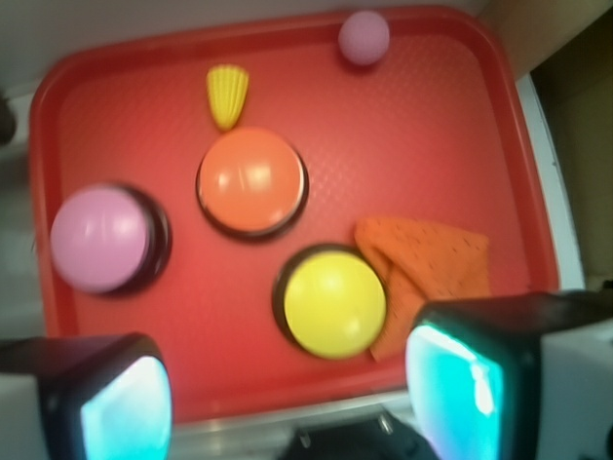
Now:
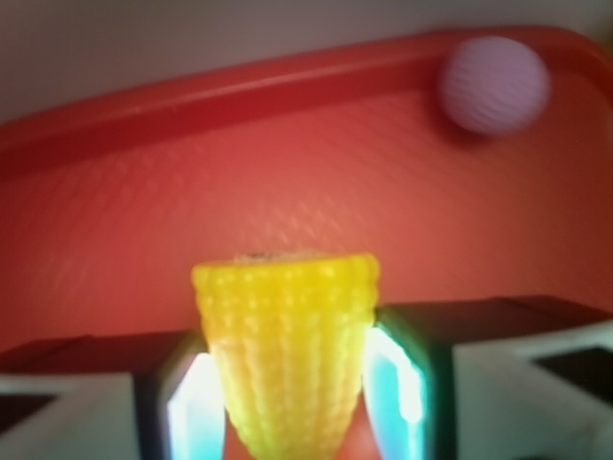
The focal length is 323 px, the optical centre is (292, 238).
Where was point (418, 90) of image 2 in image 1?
[331, 43]
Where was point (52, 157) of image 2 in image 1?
[131, 65]
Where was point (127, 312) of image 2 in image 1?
[162, 144]
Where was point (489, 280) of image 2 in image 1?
[361, 148]
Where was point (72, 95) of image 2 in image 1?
[145, 34]
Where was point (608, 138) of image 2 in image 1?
[461, 77]
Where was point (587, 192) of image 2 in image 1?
[436, 107]
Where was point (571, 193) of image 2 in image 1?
[423, 106]
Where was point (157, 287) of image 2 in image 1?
[179, 133]
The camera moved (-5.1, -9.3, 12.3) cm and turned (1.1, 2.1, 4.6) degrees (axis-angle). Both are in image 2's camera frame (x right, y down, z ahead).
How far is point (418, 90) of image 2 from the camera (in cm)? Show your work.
In image 1: (331, 43)
Lens distortion: too large to triangulate
Depth by eye ≈ 15.3 cm
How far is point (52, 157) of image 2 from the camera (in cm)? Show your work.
In image 1: (131, 65)
Lens distortion: too large to triangulate
Depth by eye ≈ 13.4 cm
